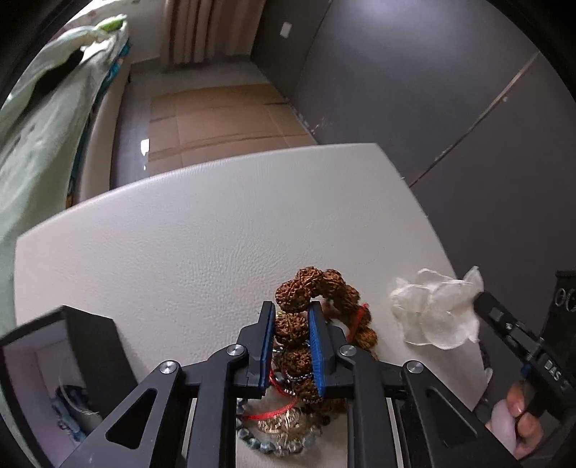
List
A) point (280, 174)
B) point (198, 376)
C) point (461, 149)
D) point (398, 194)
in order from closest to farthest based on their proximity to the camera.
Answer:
point (198, 376) → point (280, 174) → point (398, 194) → point (461, 149)

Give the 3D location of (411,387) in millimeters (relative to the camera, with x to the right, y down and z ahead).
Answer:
(39, 44, 53)

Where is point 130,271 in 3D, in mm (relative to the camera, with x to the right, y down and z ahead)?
(-108, 15, 121)

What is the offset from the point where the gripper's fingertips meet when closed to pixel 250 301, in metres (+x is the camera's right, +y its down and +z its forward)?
(-0.025, -0.002, 0.008)

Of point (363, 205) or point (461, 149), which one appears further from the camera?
point (461, 149)

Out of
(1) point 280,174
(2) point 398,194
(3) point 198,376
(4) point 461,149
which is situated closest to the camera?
(3) point 198,376

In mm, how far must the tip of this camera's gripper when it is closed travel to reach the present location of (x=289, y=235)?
57

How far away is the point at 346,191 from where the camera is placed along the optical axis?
195 mm

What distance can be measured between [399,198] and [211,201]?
18.7 centimetres

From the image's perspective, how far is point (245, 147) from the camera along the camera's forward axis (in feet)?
2.451

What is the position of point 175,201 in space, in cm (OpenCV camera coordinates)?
(-8.6, -3.7, 14.8)

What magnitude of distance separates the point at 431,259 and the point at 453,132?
423 mm

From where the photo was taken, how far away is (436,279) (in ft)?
0.444

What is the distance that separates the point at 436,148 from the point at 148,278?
0.625 meters

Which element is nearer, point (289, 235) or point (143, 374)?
point (143, 374)

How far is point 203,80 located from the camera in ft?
2.882

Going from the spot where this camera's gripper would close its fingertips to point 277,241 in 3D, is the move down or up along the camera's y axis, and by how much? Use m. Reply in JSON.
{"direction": "up", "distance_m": 0.041}

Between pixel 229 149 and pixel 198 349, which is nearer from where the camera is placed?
pixel 198 349

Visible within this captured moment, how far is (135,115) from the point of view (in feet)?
2.250

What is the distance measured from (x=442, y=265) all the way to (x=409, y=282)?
0.196ft

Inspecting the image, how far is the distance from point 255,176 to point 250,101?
972 mm

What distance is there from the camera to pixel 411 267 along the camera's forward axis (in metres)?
0.184

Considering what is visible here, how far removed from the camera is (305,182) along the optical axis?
0.186 meters

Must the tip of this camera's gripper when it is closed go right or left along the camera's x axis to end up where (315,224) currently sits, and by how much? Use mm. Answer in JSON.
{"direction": "right", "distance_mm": 21}

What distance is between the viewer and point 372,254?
17.7 cm

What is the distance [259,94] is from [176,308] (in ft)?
3.788

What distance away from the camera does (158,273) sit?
0.127 meters
